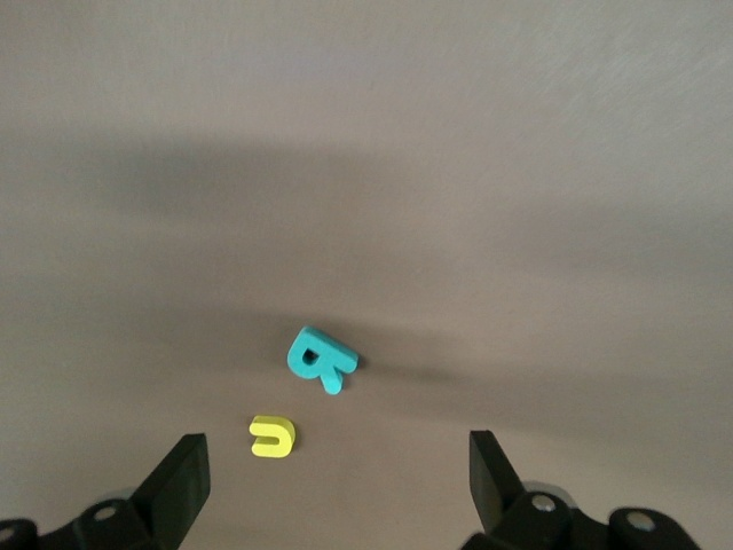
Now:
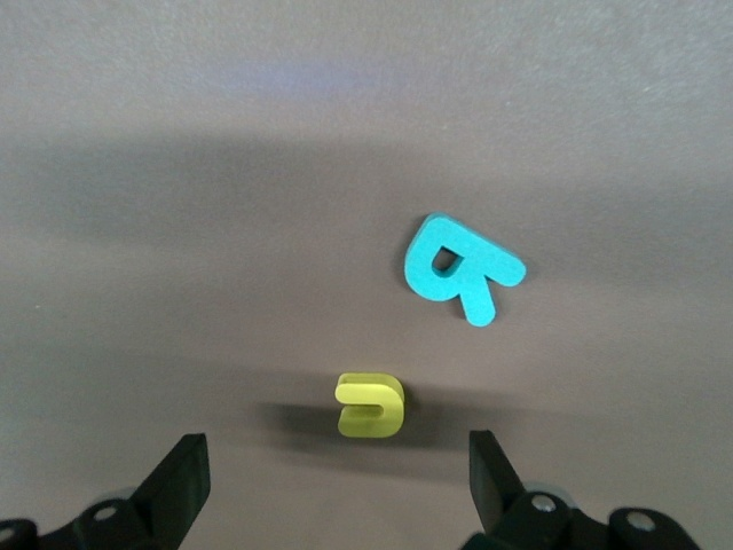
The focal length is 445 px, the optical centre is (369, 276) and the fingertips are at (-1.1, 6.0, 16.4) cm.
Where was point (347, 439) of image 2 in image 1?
[257, 456]
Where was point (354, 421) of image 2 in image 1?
[261, 446]
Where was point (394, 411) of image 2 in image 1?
[286, 442]
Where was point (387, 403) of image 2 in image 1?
[282, 437]
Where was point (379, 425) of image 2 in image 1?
[277, 449]
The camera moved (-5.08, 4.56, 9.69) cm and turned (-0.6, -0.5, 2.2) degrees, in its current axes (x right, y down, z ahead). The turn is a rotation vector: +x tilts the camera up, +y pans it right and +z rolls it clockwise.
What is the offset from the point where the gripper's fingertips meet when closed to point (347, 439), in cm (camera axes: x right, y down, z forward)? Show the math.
In image 1: (257, 456)
Lens distortion: small
Without the rotation = (257, 456) rotated by (0.6, 0.5, -2.2) degrees = (268, 454)
Shift in x = 268 - 347 = -79 px
Pixels from centre = 268 - 369 = -101 px
Depth = (focal length * move right - pixels from centre * move ahead) / shift = (445 * (-5.08) - (-101) * 9.69) / (-79) = (-2260.6 - (-978.69)) / (-79) = -1281.91 / (-79) = 16.2 cm
Right of the camera = (x - centre x) * depth / focal length = (347 - 369) * 16.2 / 445 = -0.8 cm
Down from the camera = (y - centre y) * depth / focal length = (439 - 276) * 16.2 / 445 = 5.9 cm
Offset = (right, down, depth) - fingertips = (-0.8, 5.9, 16.2) - (-1.1, 6.0, 16.4) = (0.3, -0.1, -0.2) cm
Is that point where the fingertips would close? yes
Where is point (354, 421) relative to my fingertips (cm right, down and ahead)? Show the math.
In image 1: (261, 446)
Lens distortion: small
Without the rotation = (261, 446) rotated by (0.6, 0.5, -2.2) degrees = (272, 444)
Shift in x = 272 - 354 = -82 px
Pixels from centre = 272 - 369 = -97 px
Depth = (focal length * move right - pixels from centre * move ahead) / shift = (445 * (-5.08) - (-97) * 9.69) / (-82) = (-2260.6 - (-939.93)) / (-82) = -1320.67 / (-82) = 16.1 cm
Right of the camera = (x - centre x) * depth / focal length = (354 - 369) * 16.1 / 445 = -0.5 cm
Down from the camera = (y - centre y) * depth / focal length = (421 - 276) * 16.1 / 445 = 5.2 cm
Offset = (right, down, depth) - fingertips = (-0.5, 5.2, 16.1) - (-1.1, 6.0, 16.4) = (0.6, -0.8, -0.3) cm
Is that point where the fingertips would close? yes
